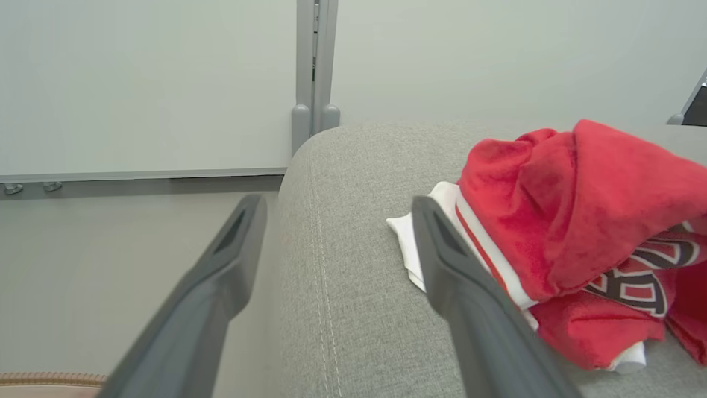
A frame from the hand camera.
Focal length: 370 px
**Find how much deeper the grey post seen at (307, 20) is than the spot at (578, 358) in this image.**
Roughly 18.8in.

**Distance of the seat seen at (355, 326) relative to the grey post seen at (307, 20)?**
Estimated: 23.8in.

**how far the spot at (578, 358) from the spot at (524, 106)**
Straight line: 31.6in.

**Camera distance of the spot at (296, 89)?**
About 29.2in.

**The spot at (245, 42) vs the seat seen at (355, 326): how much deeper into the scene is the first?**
16.7in farther.

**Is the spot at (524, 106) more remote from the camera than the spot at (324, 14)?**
Yes

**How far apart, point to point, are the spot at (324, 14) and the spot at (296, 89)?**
Looks like 6.1in.

